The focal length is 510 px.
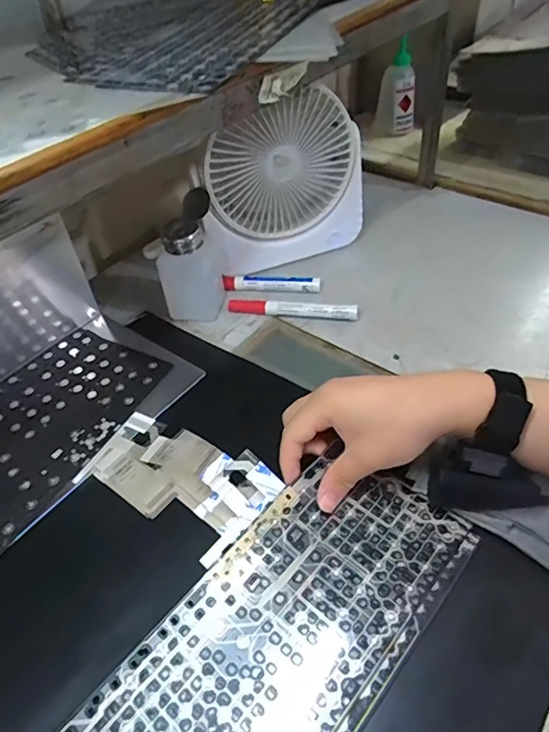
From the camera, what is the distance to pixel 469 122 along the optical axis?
0.789 meters

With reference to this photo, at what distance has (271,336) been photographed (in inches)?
21.31

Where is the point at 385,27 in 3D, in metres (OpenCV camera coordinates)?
(0.102, -0.311, 0.470)

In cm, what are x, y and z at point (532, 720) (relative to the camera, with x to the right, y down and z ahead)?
(14.5, 19.8, 28.6)

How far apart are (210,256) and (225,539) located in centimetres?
31.7

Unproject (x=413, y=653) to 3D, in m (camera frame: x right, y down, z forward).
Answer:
(0.085, 0.177, 0.314)

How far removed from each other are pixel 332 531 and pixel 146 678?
153 millimetres

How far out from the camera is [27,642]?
1.144 ft

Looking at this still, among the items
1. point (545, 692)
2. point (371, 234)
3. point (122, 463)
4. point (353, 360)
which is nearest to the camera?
point (545, 692)

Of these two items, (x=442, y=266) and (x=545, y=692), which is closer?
(x=545, y=692)

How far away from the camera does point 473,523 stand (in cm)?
36.6

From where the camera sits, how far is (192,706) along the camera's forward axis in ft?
0.999

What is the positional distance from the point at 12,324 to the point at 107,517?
0.251 meters

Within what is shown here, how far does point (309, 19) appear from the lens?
0.420 meters

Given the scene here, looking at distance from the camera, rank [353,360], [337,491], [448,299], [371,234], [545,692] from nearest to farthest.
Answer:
[545,692] → [337,491] → [353,360] → [448,299] → [371,234]

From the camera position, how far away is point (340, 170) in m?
0.571

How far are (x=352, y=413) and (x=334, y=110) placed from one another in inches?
13.11

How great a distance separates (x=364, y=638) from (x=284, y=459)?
132mm

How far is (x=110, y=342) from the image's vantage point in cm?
54.5

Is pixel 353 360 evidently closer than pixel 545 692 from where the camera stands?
No

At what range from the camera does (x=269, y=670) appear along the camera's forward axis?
12.36 inches

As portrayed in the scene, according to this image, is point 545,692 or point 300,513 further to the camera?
point 300,513

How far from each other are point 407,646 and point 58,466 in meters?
0.305
